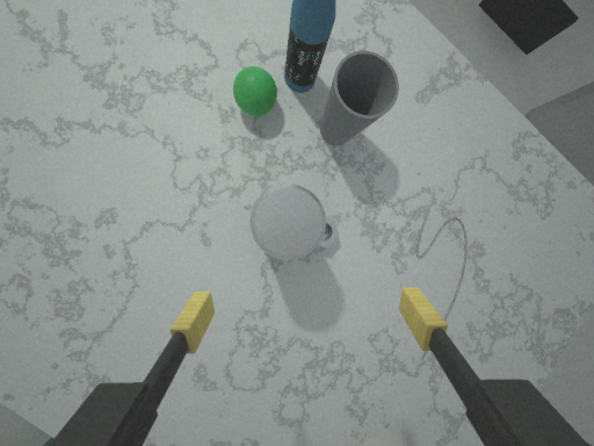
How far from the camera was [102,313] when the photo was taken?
28.3cm

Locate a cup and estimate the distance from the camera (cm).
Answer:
[360,93], 27.4 cm

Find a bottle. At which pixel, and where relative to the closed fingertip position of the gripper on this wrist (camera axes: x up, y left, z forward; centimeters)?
(308,41), offset (22.4, -0.7, 11.9)

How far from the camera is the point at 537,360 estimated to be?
0.360 meters

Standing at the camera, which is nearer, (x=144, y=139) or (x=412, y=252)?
(x=144, y=139)

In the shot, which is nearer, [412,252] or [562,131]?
[412,252]

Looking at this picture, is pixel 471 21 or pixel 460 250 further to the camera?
pixel 471 21

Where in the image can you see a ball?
(254, 91)

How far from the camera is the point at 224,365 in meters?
0.300

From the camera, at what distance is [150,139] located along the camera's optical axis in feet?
0.965

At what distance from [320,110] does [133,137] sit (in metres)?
0.251

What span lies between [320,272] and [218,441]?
0.257 m

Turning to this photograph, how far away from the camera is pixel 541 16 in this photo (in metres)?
1.247

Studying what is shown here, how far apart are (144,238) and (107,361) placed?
0.519 ft

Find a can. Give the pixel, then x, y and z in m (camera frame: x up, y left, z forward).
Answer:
(288, 222), at (0.000, 0.007, 0.192)

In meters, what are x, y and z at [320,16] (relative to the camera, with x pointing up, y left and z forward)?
(0.190, -0.022, 0.210)

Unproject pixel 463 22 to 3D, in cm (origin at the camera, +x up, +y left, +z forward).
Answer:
(120.2, -100.0, 136.3)

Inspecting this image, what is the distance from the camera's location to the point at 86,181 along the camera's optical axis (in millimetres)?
284

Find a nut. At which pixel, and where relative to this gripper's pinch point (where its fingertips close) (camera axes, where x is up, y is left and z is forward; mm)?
(331,232), offset (25, -42, 193)

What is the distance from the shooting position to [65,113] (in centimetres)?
28.2

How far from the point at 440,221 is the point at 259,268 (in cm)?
27.8

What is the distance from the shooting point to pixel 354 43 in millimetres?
332
